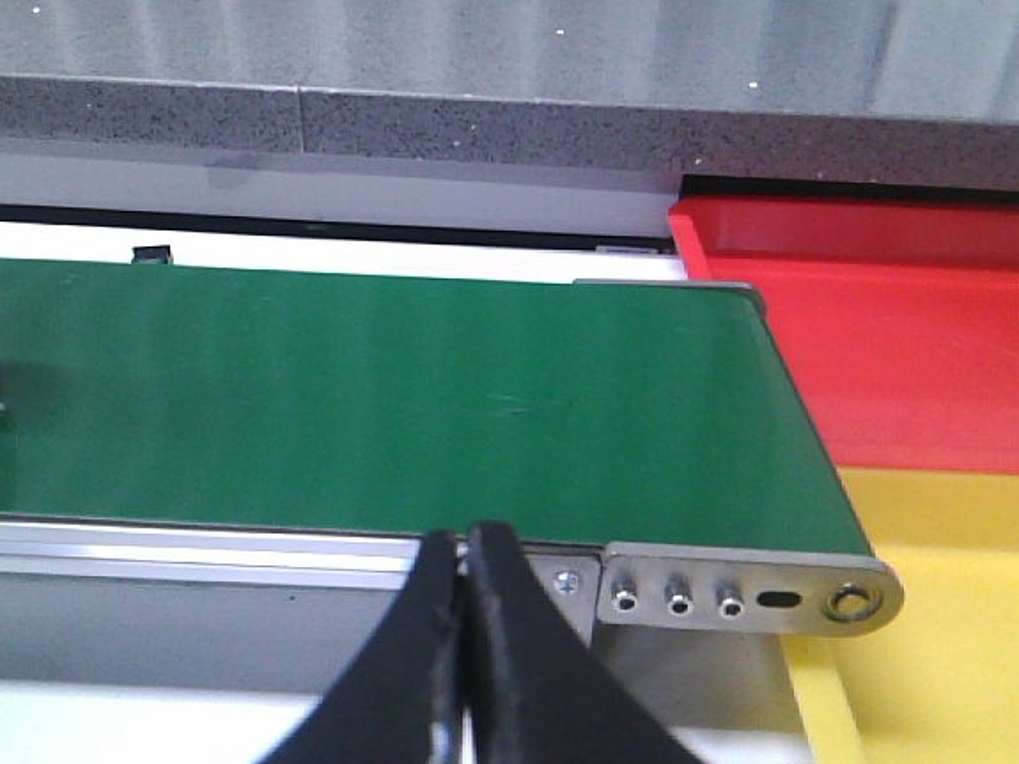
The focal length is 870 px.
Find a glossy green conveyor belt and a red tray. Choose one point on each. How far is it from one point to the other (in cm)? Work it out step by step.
Glossy green conveyor belt: pixel (580, 413), depth ≈ 29.0 cm
Red tray: pixel (899, 302), depth ≈ 49.3 cm
Difference in the image plane ≈ 21.1 cm
Depth difference = 49.3 - 29.0 = 20.3 cm
Straight-line distance = √(difference in the image plane² + depth difference²) = √(21.1² + 20.3²) = 29.3 cm
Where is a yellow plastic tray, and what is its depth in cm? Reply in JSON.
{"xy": [918, 706], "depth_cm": 27.7}
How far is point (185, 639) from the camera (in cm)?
26.6
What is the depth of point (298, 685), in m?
0.28
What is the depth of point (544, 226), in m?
0.55
